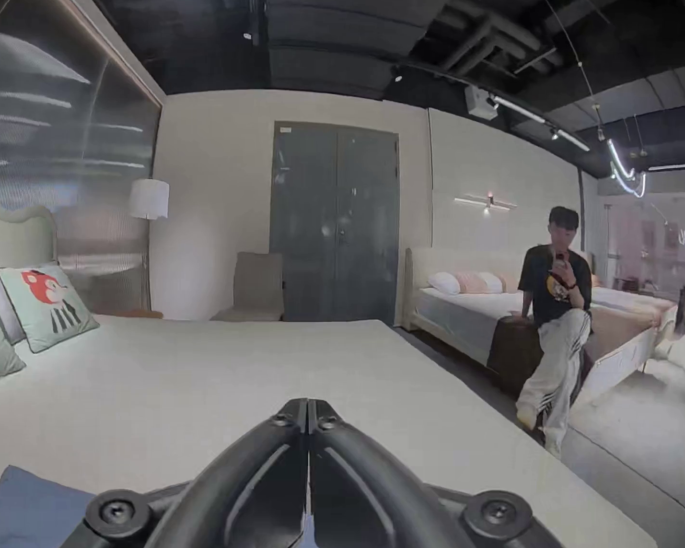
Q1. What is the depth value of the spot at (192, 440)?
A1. 0.40 metres

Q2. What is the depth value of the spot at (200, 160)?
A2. 2.52 metres

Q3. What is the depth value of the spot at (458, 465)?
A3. 0.39 metres

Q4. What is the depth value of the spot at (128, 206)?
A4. 1.74 metres

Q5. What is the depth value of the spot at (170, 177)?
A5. 2.45 metres

